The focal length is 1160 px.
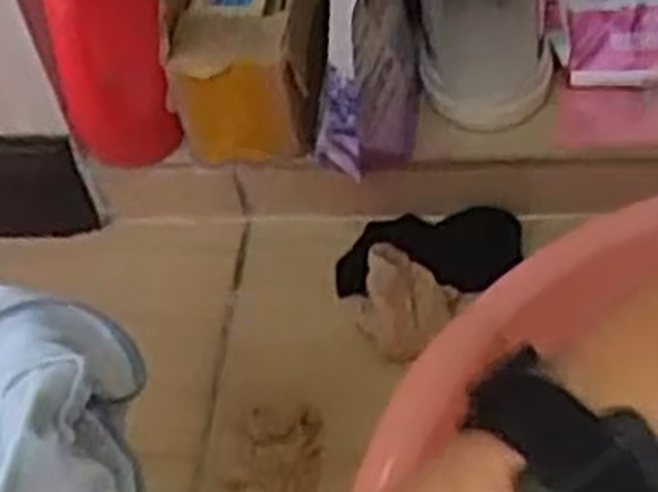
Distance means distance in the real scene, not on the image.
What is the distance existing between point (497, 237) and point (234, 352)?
0.206 m

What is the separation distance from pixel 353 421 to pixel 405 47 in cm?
28.3

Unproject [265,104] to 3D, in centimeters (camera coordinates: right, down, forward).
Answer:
(-4.4, -10.0, 81.6)

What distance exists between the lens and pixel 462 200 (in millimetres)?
881

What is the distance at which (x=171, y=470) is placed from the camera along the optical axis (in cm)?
80.3

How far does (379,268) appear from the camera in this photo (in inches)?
31.43

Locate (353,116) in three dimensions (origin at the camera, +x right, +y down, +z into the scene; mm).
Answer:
(17, -86, 764)

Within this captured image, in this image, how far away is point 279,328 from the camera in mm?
858

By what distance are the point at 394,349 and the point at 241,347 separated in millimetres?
113

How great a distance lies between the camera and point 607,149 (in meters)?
0.824

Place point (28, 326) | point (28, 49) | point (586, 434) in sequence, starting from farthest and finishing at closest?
point (28, 49) → point (28, 326) → point (586, 434)

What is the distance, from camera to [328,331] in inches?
33.56

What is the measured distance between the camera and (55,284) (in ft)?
2.913

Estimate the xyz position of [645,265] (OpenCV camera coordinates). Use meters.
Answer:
(0.177, 0.011, 0.637)

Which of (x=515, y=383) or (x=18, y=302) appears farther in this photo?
(x=18, y=302)

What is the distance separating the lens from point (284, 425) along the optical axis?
31.10 inches

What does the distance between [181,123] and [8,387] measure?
0.407 m

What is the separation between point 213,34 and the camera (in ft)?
2.625

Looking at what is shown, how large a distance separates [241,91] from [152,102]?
2.72 inches

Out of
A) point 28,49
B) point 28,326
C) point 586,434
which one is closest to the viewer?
point 586,434

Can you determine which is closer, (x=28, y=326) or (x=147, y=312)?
(x=28, y=326)

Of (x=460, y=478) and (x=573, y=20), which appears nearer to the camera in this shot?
(x=460, y=478)

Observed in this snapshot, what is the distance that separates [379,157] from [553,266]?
0.832 feet
